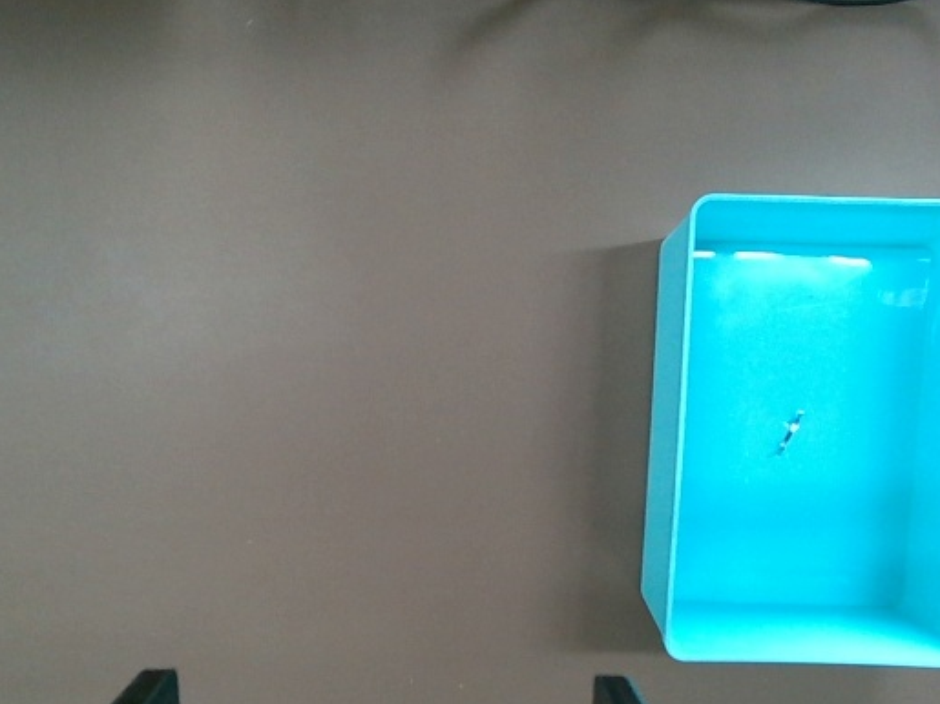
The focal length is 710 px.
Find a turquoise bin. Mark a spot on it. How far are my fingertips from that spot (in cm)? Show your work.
Where the fingertips would meet: at (392, 690), depth ≈ 16.4 cm
Turquoise bin: at (833, 495), depth ≈ 58.1 cm
Ahead = object depth - fingertip depth = 58.1 - 16.4 = 41.7 cm
Right of the fingertips ≈ 33.7 cm
Down from the fingertips ≈ -0.8 cm
Total distance = √(ahead² + right² + down²) = √(41.7² + 33.7² + (-0.8)²) = 53.6 cm
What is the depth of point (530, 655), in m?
0.602
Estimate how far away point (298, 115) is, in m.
0.566
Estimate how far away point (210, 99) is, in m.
0.566
